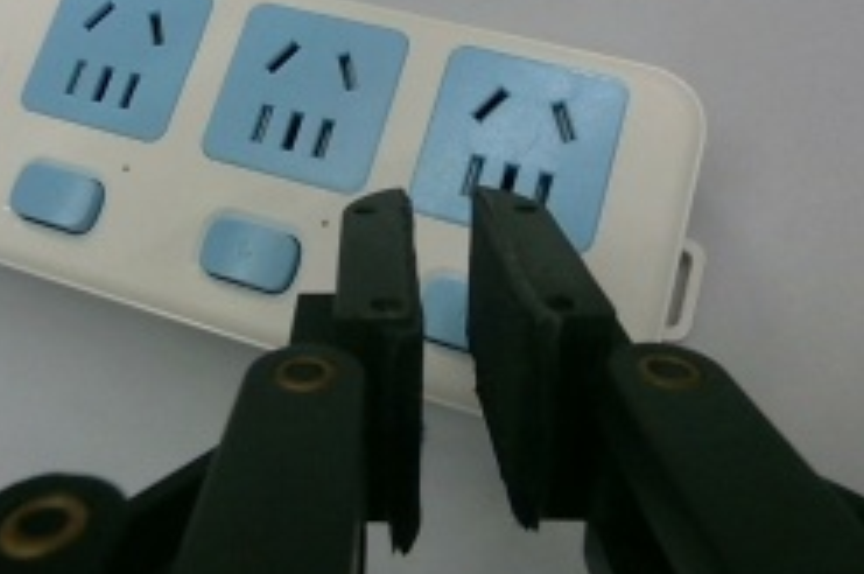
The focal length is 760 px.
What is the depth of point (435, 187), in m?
0.141
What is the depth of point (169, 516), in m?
0.066
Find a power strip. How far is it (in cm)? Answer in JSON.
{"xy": [145, 120], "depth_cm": 15.3}
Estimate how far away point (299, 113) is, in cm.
14.9
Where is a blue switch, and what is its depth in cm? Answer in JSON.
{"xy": [54, 190], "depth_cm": 15.0}
